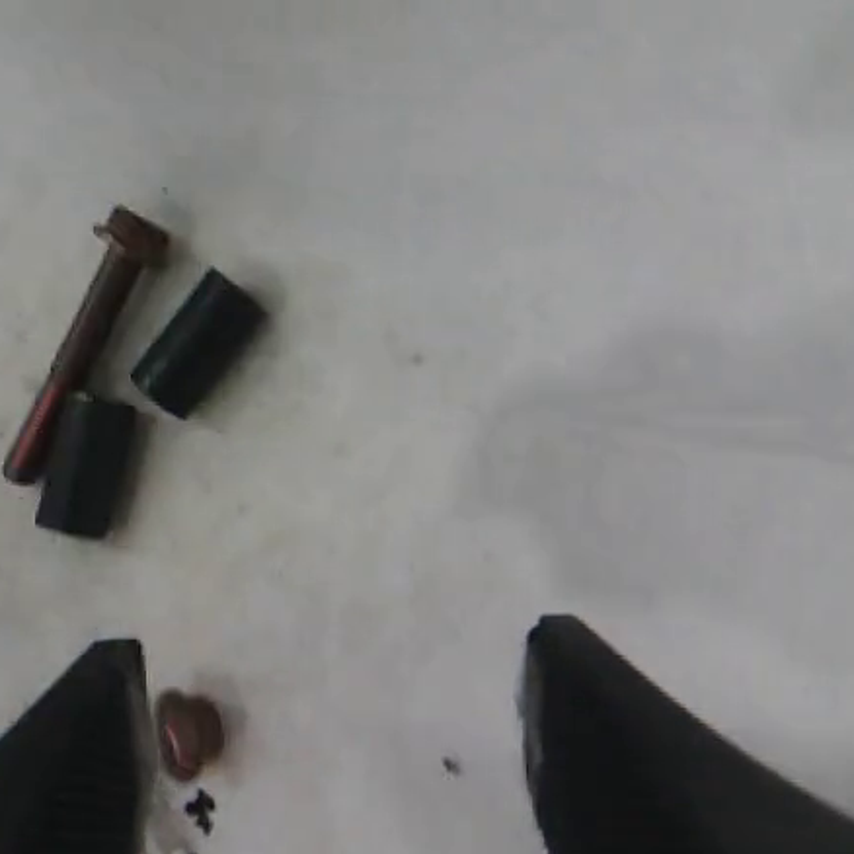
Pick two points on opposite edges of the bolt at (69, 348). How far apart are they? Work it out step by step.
Actual size ~ 7.1 cm
Edge pixels: (4, 464), (142, 219)
Size in pixels = sqrt((142 - 4)**2 + (464 - 219)**2) = 281 px
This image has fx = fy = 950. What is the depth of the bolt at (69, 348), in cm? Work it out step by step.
Depth = focal length * actual size / size in pixels = 950 * 7.1 / 281 = 24.0 cm
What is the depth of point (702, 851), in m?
0.070
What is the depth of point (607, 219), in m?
0.221
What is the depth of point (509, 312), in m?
0.223
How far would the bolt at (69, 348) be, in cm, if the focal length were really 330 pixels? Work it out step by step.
Depth = focal length * actual size / size in pixels = 330 * 7.1 / 281 = 8.3 cm
